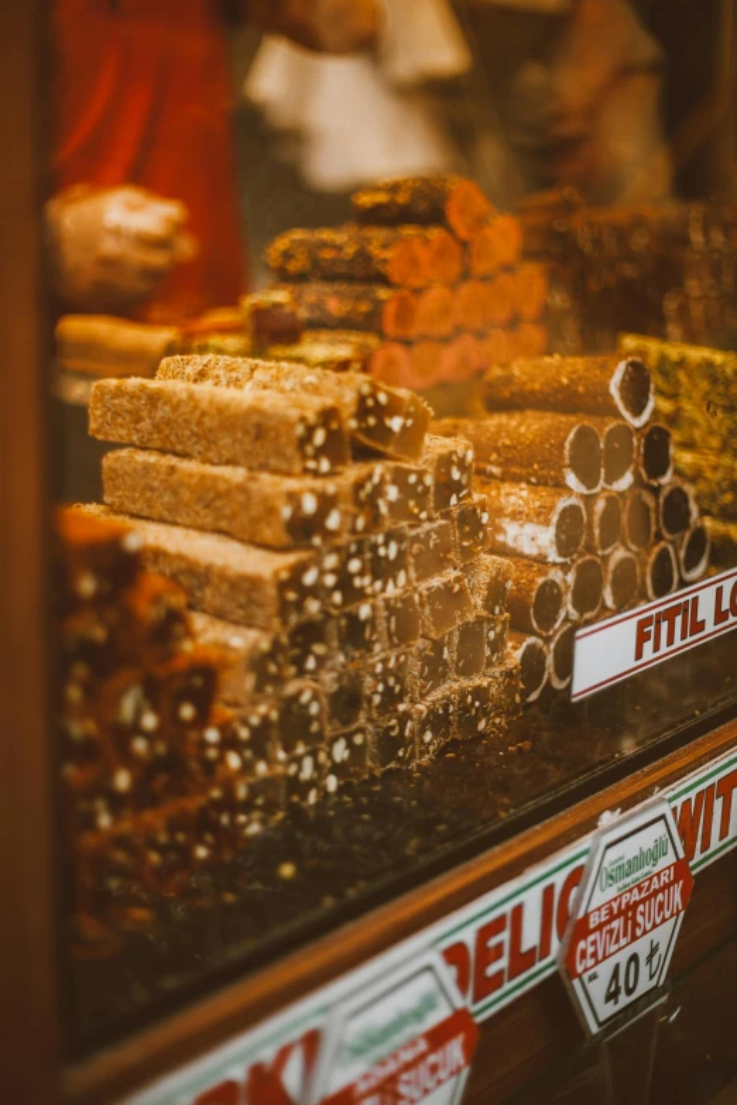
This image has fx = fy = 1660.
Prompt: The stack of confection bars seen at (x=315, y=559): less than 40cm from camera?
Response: No.

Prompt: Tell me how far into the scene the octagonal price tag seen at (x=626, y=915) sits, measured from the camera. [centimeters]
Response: About 91.1cm.

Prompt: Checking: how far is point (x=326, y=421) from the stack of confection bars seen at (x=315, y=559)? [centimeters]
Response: About 6.9cm.

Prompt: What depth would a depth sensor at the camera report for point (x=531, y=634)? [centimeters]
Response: About 98.7cm.

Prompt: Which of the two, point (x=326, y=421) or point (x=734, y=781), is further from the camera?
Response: Point (x=734, y=781).

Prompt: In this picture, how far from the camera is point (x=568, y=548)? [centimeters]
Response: About 100.0cm.

